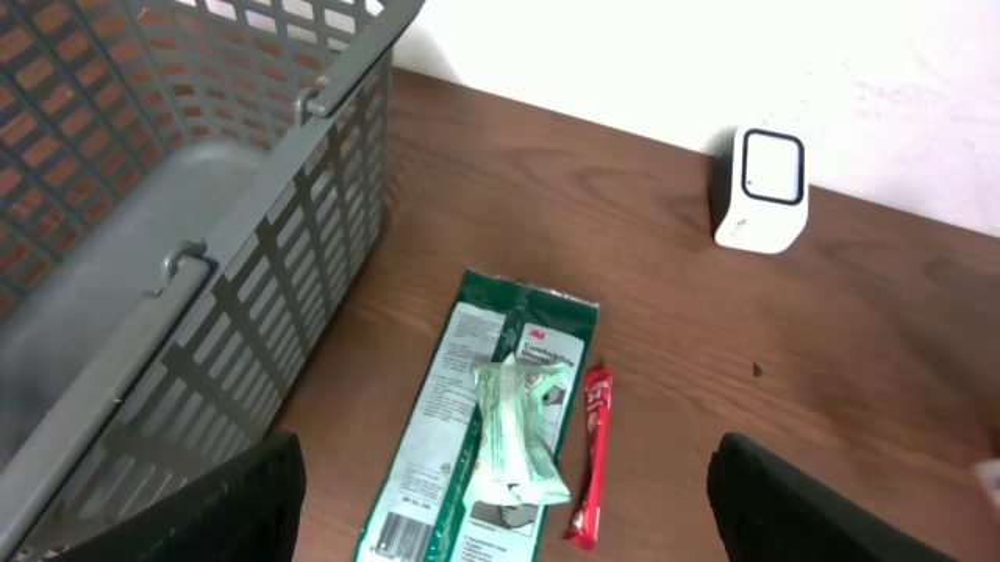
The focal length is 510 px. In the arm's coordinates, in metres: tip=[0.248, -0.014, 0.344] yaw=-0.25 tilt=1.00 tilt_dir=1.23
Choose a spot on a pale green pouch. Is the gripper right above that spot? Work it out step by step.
Pale green pouch: at (516, 475)
Going straight down, the gripper lands at: (430, 554)
Gap right in the image: about 0.060 m
Gap up in the image: about 0.053 m
Image right, in the arm's axes = (cos(yaw), sin(yaw)) = (cos(-0.25), sin(-0.25)) = (0.969, -0.247)
Image up, in the arm's axes = (-sin(yaw), cos(yaw)) = (0.247, 0.969)
Move = gap right * image right + gap up * image up = 0.060 * (0.969, -0.247) + 0.053 * (0.247, 0.969) = (0.071, 0.037) m
New position = tip + move = (0.248, -0.014) + (0.071, 0.037) = (0.319, 0.023) m
Distance to move = sqrt(0.071^2 + 0.037^2) = 0.080 m
Lined up (within 0.02 m)? 0.080 >= 0.02, so no
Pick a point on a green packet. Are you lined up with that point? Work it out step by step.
Green packet: at (525, 320)
Going straight down, the gripper lands at: (430, 554)
Gap right in the image: about 0.075 m
Gap up in the image: about 0.203 m
Image right, in the arm's axes = (cos(yaw), sin(yaw)) = (cos(-0.25), sin(-0.25)) = (0.969, -0.247)
Image up, in the arm's axes = (-sin(yaw), cos(yaw)) = (0.247, 0.969)
Move = gap right * image right + gap up * image up = 0.075 * (0.969, -0.247) + 0.203 * (0.247, 0.969) = (0.123, 0.178) m
New position = tip + move = (0.248, -0.014) + (0.123, 0.178) = (0.371, 0.164) m
Distance to move = sqrt(0.123^2 + 0.178^2) = 0.216 m
Lined up (within 0.02 m)? 0.216 >= 0.02, so no
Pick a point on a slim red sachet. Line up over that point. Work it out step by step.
Slim red sachet: at (582, 533)
Going straight down, the gripper lands at: (430, 554)
Gap right in the image: about 0.117 m
Gap up in the image: about 0.016 m
Image right, in the arm's axes = (cos(yaw), sin(yaw)) = (cos(-0.25), sin(-0.25)) = (0.969, -0.247)
Image up, in the arm's axes = (-sin(yaw), cos(yaw)) = (0.247, 0.969)
Move = gap right * image right + gap up * image up = 0.117 * (0.969, -0.247) + 0.016 * (0.247, 0.969) = (0.117, -0.013) m
New position = tip + move = (0.248, -0.014) + (0.117, -0.013) = (0.365, -0.027) m
Distance to move = sqrt(0.117^2 + (-0.013)^2) = 0.118 m
Lined up before moving (within 0.02 m)? 0.118 >= 0.02, so no
